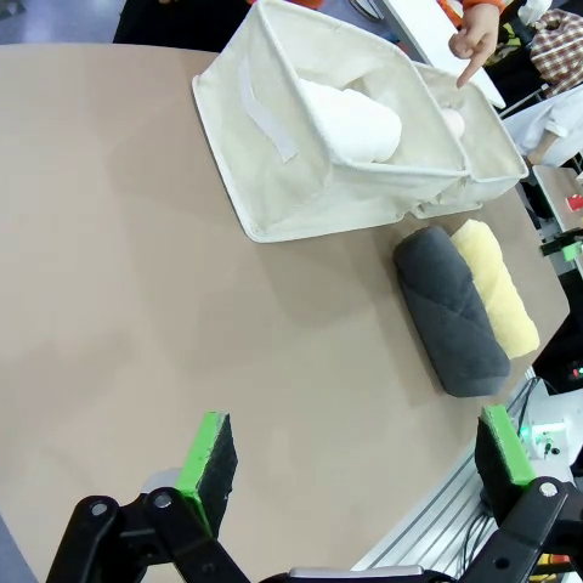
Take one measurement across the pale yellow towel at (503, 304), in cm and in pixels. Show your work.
Physical size ≈ 21.9 cm
Edges: (466, 222), (525, 353)
Apparent size = √((525 - 466)² + (353 - 222)²) = 144 px
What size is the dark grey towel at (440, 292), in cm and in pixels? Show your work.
Physical size ≈ 21.5 cm
Edges: (414, 233), (485, 395)
Apparent size = √((485 - 414)² + (395 - 233)²) = 177 px
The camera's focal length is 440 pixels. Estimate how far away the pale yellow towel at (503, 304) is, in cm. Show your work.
Distance = focal length · physical size / apparent size = 440 · 21.9 / 144 = 66.9 cm
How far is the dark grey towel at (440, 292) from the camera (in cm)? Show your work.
Distance = focal length · physical size / apparent size = 440 · 21.5 / 177 = 53.4 cm
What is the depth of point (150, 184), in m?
0.366
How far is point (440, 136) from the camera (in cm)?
56.1
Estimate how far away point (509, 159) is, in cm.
79.5
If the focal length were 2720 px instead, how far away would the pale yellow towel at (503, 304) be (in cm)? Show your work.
Distance = focal length · physical size / apparent size = 2720 · 21.9 / 144 = 413.7 cm
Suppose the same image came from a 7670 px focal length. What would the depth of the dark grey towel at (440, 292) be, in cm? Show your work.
Distance = focal length · physical size / apparent size = 7670 · 21.5 / 177 = 931.7 cm
